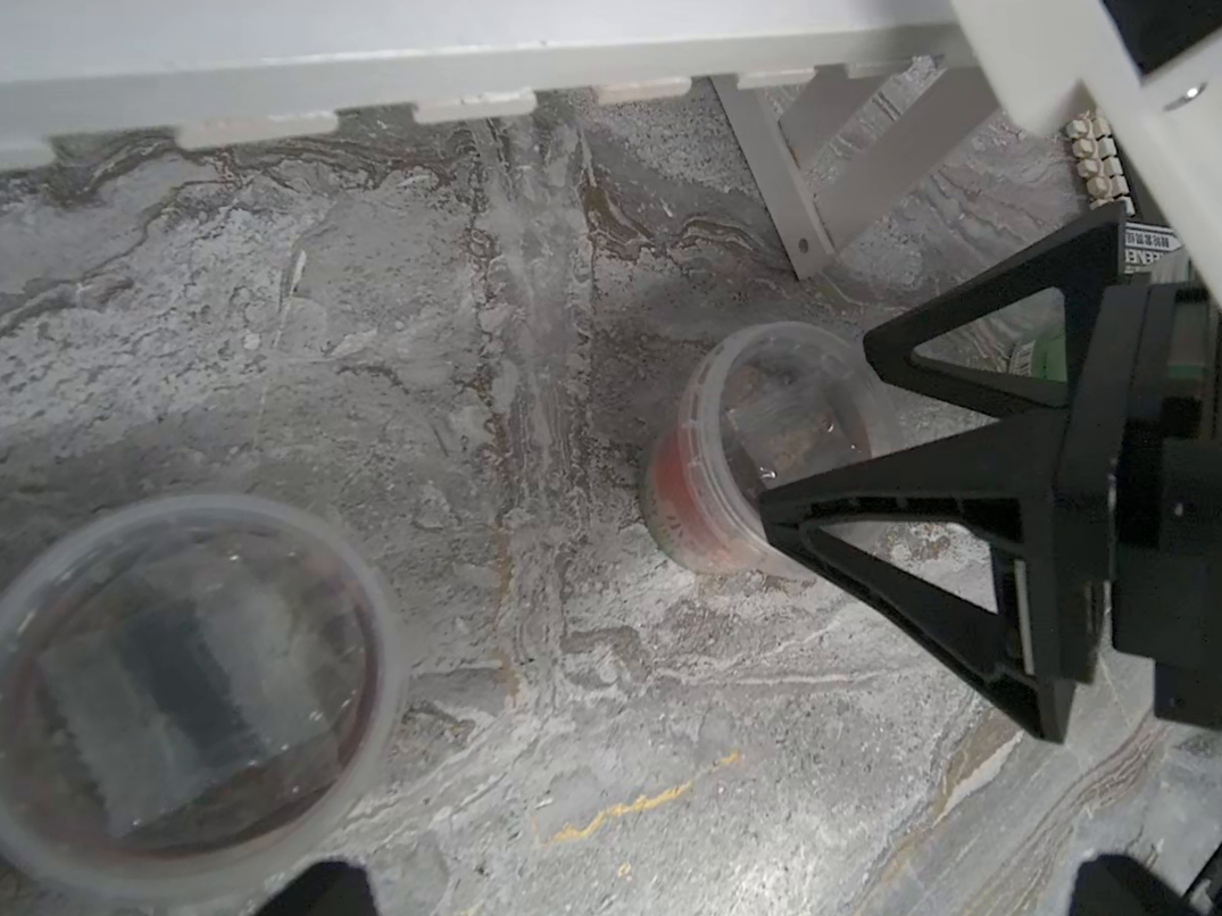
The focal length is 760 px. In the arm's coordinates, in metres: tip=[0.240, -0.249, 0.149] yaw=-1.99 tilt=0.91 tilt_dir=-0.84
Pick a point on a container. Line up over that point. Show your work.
Container: pixel (184, 679)
Where the gripper would land: (490, 826)
Error right in the picture ≈ -0.071 m
Error up in the picture ≈ 0.029 m
Picture right, in the arm's axes = (cos(yaw), sin(yaw)) = (cos(-1.99), sin(-1.99)) = (-0.407, -0.913)
Picture up, in the arm's axes = (-sin(yaw), cos(yaw)) = (0.913, -0.407)
Move = error right × picture right + error up × picture up = -0.071 × (-0.407, -0.913) + 0.029 × (0.913, -0.407) = (0.055, 0.053) m
Goal = tip + move = (0.240, -0.249) + (0.055, 0.053) = (0.295, -0.196) m
Distance to move = √(0.055² + 0.053²) = 0.076 m
Already lined up (within 0.02 m)? 0.076 ≥ 0.02, so no
